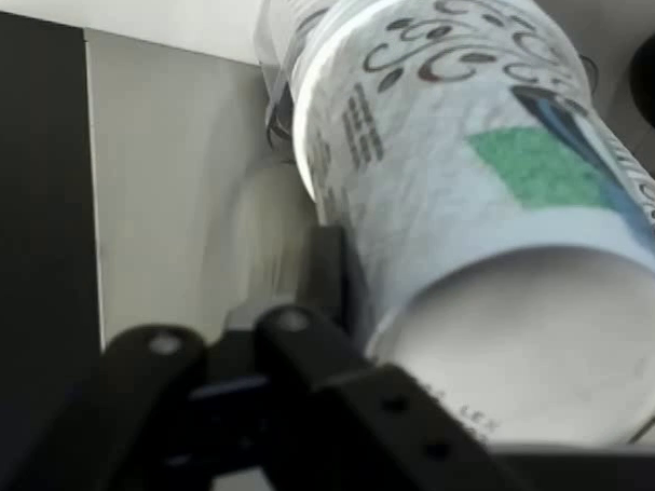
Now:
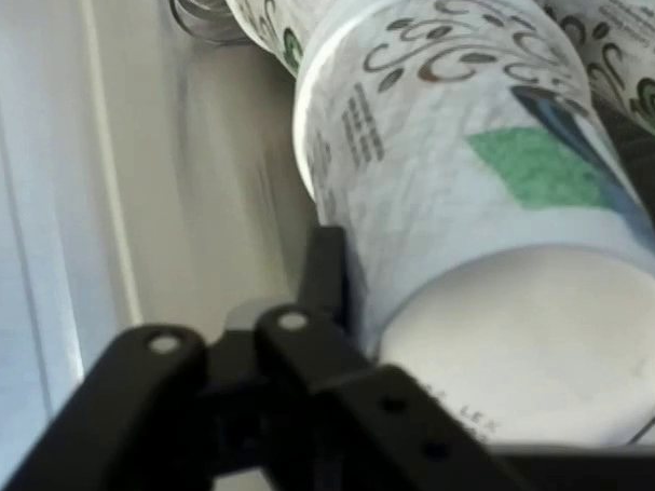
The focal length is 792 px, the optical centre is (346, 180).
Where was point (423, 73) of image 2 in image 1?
moved
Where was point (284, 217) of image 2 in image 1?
hidden
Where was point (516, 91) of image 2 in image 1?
moved
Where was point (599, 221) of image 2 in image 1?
moved
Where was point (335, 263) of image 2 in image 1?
on the gripper
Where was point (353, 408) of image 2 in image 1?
on the gripper
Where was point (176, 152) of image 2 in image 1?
[251, 237]
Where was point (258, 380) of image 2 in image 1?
on the gripper
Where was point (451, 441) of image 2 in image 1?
on the gripper
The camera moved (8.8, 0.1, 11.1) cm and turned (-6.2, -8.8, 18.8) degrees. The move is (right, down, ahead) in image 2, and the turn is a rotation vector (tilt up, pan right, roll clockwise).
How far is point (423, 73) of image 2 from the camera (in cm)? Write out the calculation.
In image 1: it moved, so can't triangulate
Estimated depth ≈ 18.5 cm
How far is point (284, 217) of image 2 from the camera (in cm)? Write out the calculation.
In image 1: hidden, so can't triangulate
Estimated depth ≈ 29.9 cm
